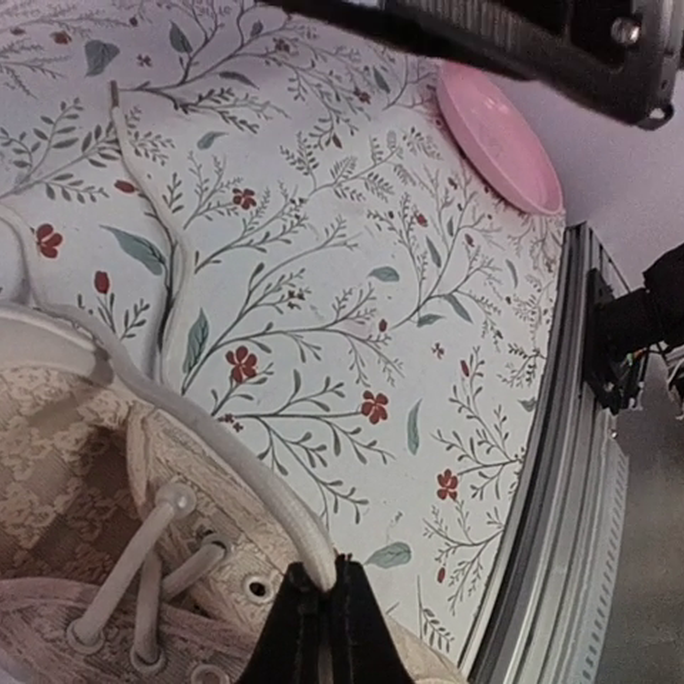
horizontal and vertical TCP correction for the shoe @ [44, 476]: left 0.073 meters, up 0.007 meters
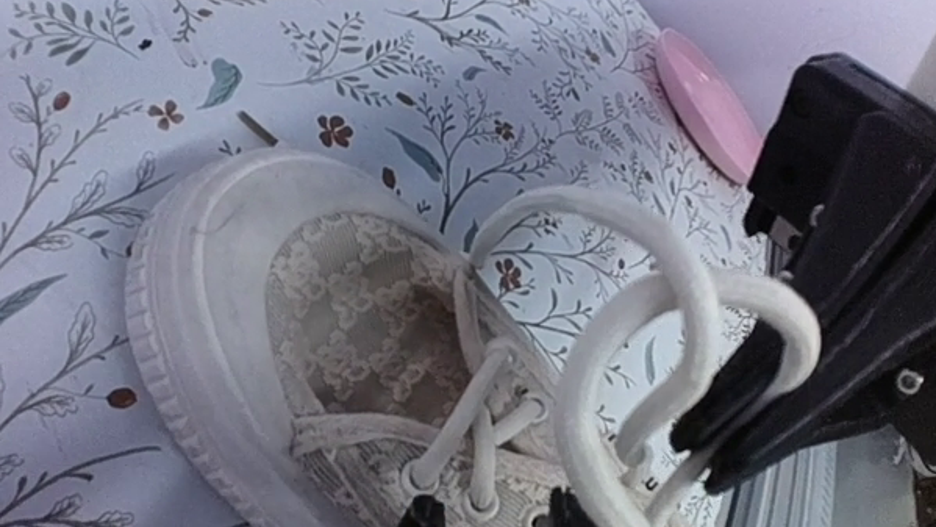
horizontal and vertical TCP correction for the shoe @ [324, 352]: left 0.042 meters, up 0.011 meters
